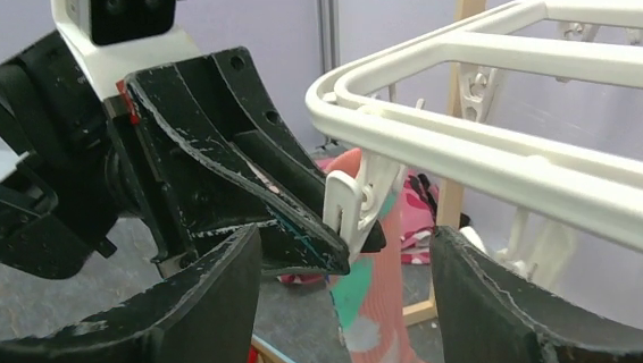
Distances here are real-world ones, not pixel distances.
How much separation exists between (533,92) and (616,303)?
0.918 feet

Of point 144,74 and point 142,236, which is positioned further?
point 142,236

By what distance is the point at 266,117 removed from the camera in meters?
0.24

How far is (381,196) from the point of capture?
0.624 feet

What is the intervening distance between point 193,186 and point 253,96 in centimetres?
5.1

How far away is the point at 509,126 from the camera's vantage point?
0.65 metres

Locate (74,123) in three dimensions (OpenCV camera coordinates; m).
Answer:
(-0.134, -0.032, 0.275)

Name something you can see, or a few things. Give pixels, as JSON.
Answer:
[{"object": "salmon-pink sock", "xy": [382, 348]}]

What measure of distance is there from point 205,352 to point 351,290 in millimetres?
135

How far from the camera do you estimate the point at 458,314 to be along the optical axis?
0.11 meters

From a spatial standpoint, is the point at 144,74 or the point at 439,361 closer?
the point at 144,74

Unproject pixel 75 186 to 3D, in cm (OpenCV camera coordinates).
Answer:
(-14.8, 0.3, 30.4)

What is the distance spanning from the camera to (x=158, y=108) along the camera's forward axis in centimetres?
21.3

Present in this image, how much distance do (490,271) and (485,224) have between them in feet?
2.26

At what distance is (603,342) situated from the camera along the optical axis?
0.200ft

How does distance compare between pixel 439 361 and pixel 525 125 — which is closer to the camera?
pixel 439 361

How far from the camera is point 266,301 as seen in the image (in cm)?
67.8

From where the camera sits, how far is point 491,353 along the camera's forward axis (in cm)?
8.4
